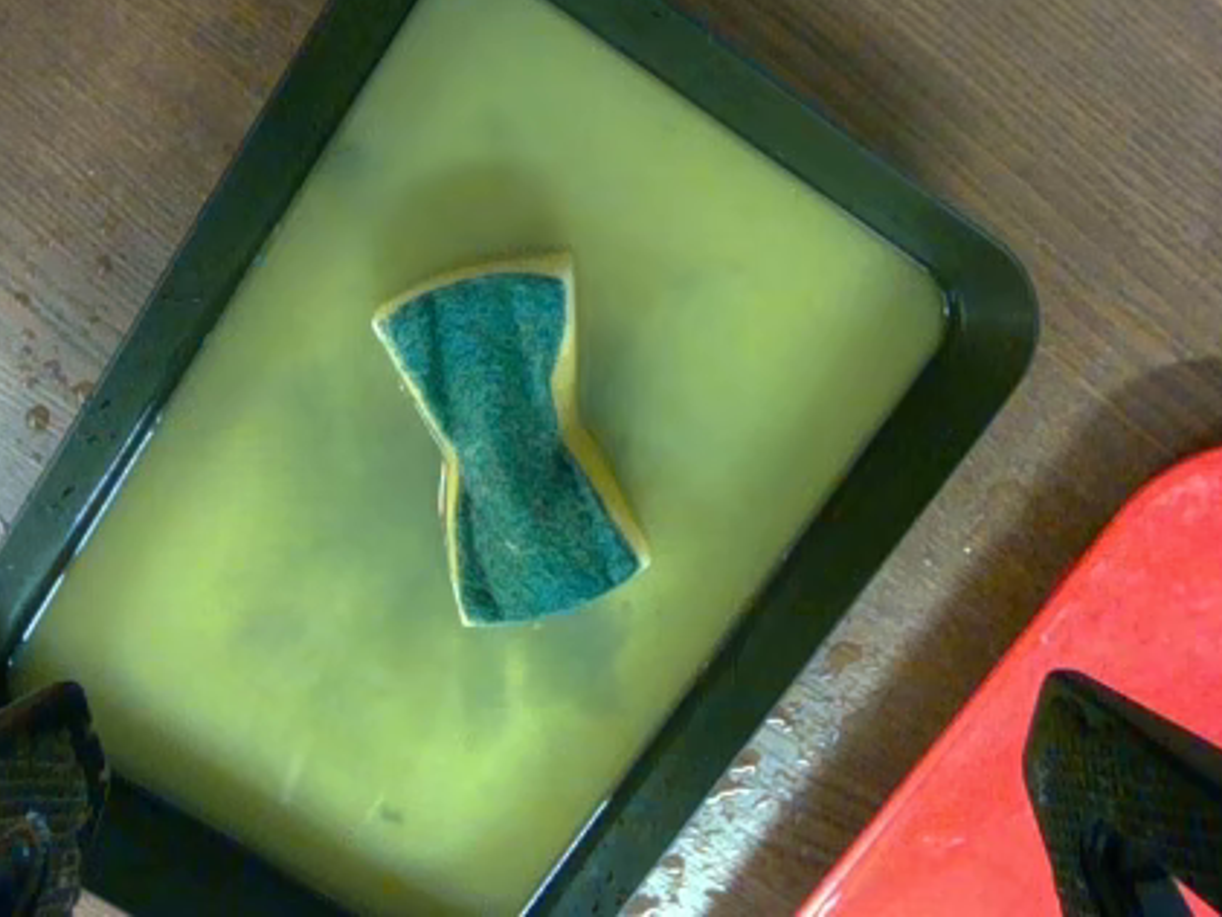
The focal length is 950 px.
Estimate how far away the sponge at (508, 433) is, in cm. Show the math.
Physical size ≈ 9.2 cm
Edges: (465, 270), (556, 612)
Size in the image = √((556 − 465)² + (612 − 270)²) = 354 px
Distance = focal length × physical size / size in the image = 950 × 9.2 / 354 = 24.7 cm
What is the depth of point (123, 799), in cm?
27.5
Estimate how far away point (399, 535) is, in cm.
27.3
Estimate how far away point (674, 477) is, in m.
0.272
